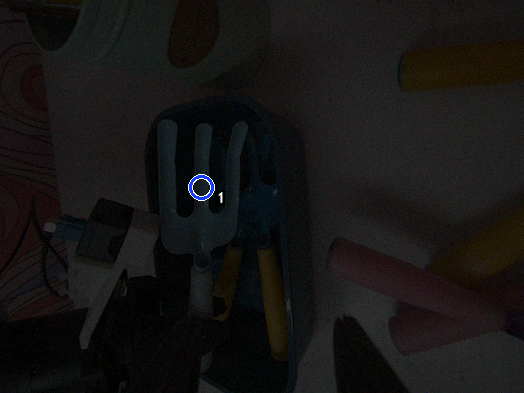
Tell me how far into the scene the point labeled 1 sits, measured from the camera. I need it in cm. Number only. 24.0
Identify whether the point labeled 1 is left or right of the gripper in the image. left
